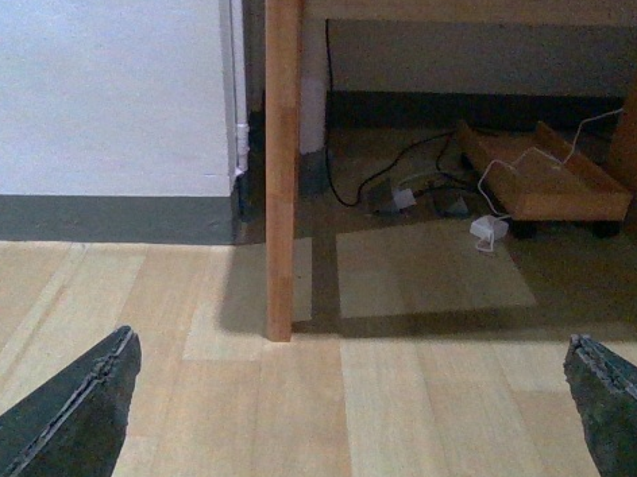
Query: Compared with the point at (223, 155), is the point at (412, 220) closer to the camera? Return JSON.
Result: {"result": false}
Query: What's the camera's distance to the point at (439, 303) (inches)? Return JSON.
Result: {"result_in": 37}
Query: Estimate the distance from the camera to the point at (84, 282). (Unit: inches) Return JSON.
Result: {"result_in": 38}
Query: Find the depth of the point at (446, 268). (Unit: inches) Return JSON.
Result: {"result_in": 41}
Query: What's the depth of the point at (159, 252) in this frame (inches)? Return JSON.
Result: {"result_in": 41}
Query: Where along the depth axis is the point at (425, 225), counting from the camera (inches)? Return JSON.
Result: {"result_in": 46}
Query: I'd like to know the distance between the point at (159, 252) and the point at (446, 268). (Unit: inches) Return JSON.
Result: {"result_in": 22}
